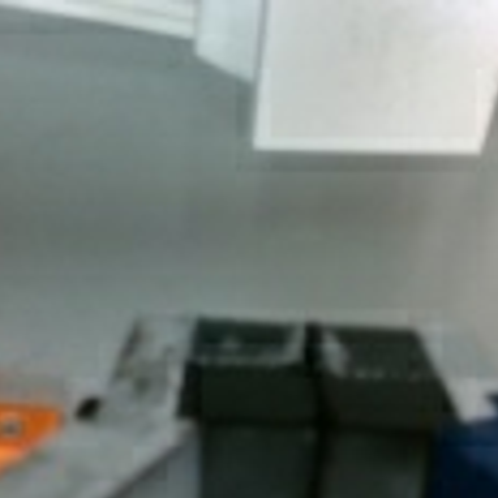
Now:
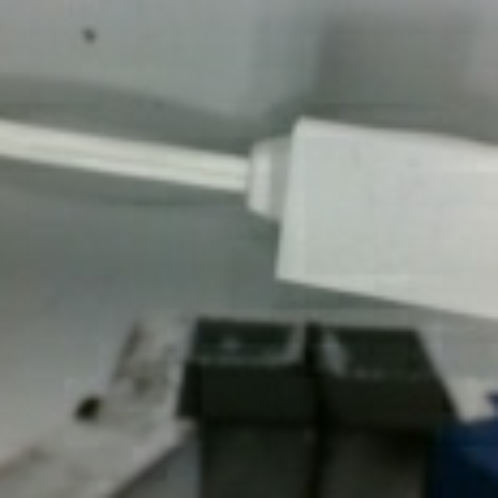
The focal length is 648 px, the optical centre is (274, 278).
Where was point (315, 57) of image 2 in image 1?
out of view
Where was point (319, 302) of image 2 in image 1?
[284, 179]
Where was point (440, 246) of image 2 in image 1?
[406, 92]
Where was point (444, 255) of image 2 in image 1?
[411, 103]
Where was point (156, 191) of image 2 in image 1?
[104, 46]
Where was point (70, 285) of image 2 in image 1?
[15, 155]
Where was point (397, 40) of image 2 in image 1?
out of view
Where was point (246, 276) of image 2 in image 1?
[205, 148]
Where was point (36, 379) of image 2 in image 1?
out of view
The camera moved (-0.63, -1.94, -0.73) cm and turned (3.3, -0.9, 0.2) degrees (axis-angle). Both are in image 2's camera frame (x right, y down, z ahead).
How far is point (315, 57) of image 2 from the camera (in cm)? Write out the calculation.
In image 1: out of view, so can't triangulate
Depth by eye ≈ 12.8 cm
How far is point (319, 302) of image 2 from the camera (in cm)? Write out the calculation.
In image 1: (284, 179)
Lens distortion: small
Without the rotation = (284, 179) rotated by (-3.3, 0.9, -0.2) degrees = (294, 217)
Shift in y = 217 − 302 = -85 px
Pixels from centre = 217 − 278 = -61 px
Depth = (focal length × move down − pixels from centre × move ahead) ÷ shift = (648 × (-1.94) − (-61) × (-0.73)) ÷ (-85) = (-1257.12 − 44.53) ÷ (-85) = -1301.65 ÷ (-85) = 15.3 cm
